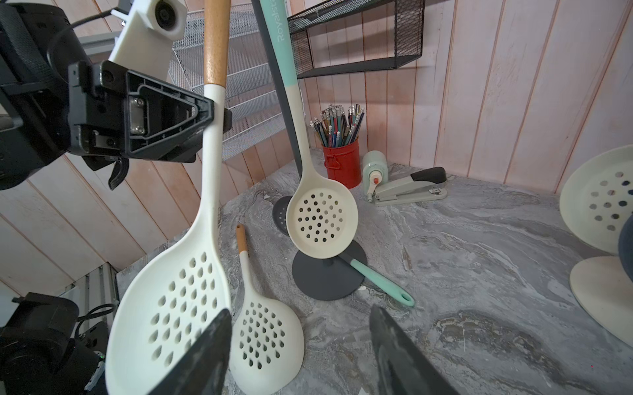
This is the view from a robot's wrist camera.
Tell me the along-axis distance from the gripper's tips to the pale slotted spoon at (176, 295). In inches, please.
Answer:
2.3 inches.
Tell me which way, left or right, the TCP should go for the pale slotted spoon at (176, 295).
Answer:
Left.
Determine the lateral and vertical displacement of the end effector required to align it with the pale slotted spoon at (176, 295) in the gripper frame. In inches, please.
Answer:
Left 3.9 inches, then down 2.1 inches.
